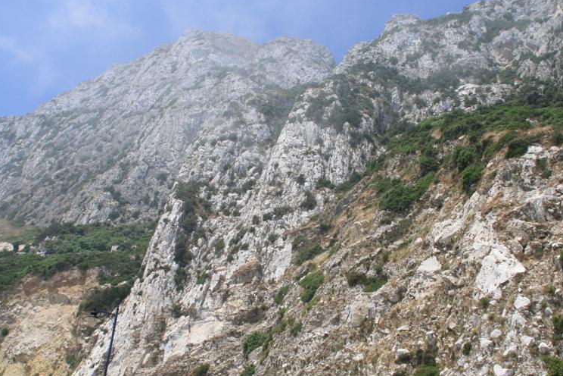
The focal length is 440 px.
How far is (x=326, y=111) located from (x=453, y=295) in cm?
4958

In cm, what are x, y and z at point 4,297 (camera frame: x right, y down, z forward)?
(-3351, 1319, 5412)

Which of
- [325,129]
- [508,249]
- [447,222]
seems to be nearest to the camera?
[508,249]

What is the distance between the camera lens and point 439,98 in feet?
230

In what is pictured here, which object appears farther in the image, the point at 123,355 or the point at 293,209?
the point at 293,209

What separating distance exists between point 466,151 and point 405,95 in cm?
4619

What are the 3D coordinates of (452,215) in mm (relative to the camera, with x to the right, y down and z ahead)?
(10538, 1680, 27253)

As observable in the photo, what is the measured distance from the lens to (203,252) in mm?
51241

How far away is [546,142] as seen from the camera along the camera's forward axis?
25704 millimetres

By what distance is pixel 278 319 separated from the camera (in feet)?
118

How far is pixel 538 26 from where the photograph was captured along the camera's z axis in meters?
74.9

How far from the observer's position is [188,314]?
1688 inches

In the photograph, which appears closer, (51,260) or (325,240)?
(325,240)

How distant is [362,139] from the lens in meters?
62.9

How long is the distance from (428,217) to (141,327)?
2933 cm

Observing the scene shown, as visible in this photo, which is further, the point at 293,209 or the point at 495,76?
the point at 495,76

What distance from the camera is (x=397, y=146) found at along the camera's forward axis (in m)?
51.2

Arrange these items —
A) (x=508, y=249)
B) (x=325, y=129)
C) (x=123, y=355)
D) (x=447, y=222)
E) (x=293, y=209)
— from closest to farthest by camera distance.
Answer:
(x=508, y=249)
(x=447, y=222)
(x=123, y=355)
(x=293, y=209)
(x=325, y=129)

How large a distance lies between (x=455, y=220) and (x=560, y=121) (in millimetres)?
10909

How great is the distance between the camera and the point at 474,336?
18523mm

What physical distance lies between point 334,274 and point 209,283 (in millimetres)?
16852

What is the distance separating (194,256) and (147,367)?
13.4 metres

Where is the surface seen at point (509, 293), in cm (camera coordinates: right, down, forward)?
(958, 441, 1869)
